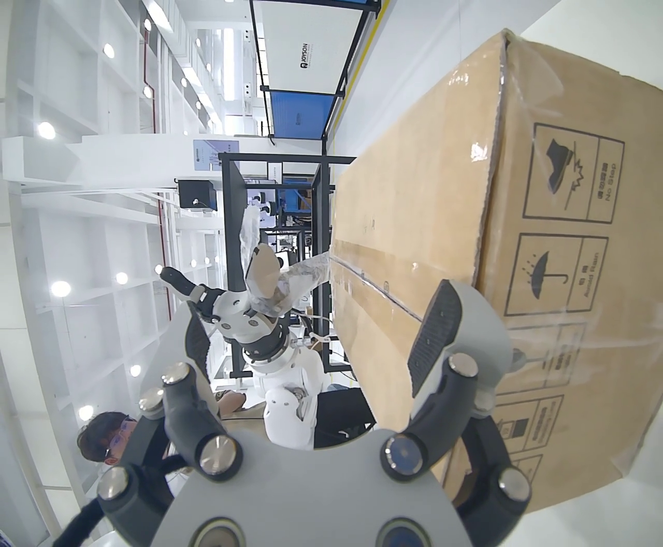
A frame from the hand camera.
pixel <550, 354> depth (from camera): 10.6cm
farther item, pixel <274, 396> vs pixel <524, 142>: pixel <274, 396>
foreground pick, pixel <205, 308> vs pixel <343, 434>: pixel <205, 308>
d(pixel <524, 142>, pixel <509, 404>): 11.1cm
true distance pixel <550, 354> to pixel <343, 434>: 114.8cm
